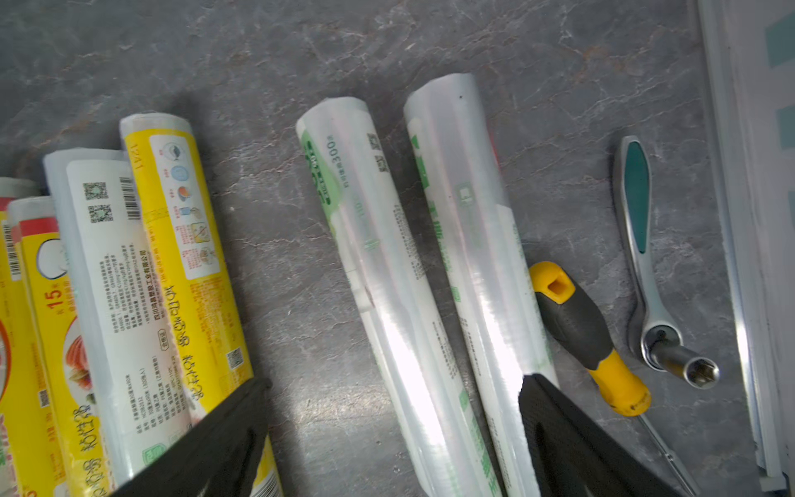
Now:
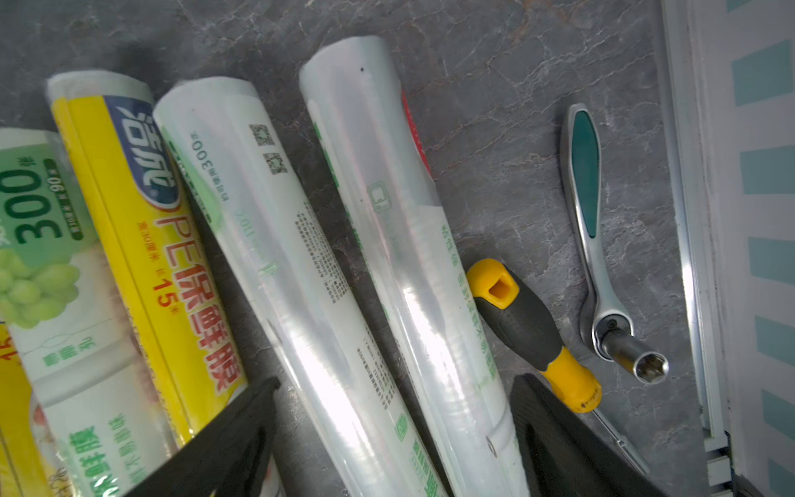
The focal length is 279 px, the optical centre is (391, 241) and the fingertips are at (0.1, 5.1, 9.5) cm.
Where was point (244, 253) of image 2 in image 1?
[351, 231]
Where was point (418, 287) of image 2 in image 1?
[487, 273]
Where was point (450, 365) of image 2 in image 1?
[510, 345]
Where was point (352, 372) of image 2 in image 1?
[427, 340]
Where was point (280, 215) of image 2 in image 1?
[382, 204]
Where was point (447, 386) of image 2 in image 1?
[505, 364]
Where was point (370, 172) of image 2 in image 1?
[457, 176]
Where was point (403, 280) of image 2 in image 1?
[474, 265]
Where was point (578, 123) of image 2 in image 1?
[630, 152]
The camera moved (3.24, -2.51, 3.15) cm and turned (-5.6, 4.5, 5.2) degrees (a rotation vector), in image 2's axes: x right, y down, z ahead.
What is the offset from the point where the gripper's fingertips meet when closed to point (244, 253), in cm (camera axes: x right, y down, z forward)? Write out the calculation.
Same point in image 1: (351, 231)
Lens distortion: small
Corrected for the turn = (351, 231) rotated by (5.6, -4.5, -5.2) degrees = (326, 208)
Parallax in x = 326 − 244 = 82 px
Pixels from centre = 326 − 391 = -65 px
Depth = (focal length × move right − pixels from centre × move ahead) / parallax = (279 × 3.24 − (-65) × 3.15) / 82 = (903.96 − (-204.75)) / 82 = 1108.71 / 82 = 13.5 cm
Right of the camera = (x − centre x) × depth / focal length = (244 − 391) × 13.5 / 279 = -7.1 cm
Down from the camera = (y − centre y) × depth / focal length = (253 − 241) × 13.5 / 279 = 0.6 cm
Offset = (right, down, depth) − fingertips = (-7.1, 0.6, 13.5) − (0.1, 5.1, 9.5) = (-7.2, -4.5, 4.0) cm
Between the fingers? no
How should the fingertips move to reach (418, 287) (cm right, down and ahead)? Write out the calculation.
Same point in image 1: (487, 273)
Lens distortion: small
Corrected for the turn = (487, 273) rotated by (5.6, -4.5, -5.2) degrees = (464, 238)
Parallax in y = 238 − 287 = -49 px
Pixels from centre = 238 − 241 = -3 px
Depth = (focal length × move down − pixels from centre × move ahead) / parallax = (279 × (-2.51) − (-3) × 3.15) / (-49) = (-700.29 − (-9.45)) / (-49) = -690.84 / (-49) = 14.1 cm
Right of the camera ≈ 1.4 cm
Down from the camera ≈ 2.1 cm
Offset = (right, down, depth) − fingertips = (1.4, 2.1, 14.1) − (0.1, 5.1, 9.5) = (1.3, -3.0, 4.6) cm
Between the fingers? no
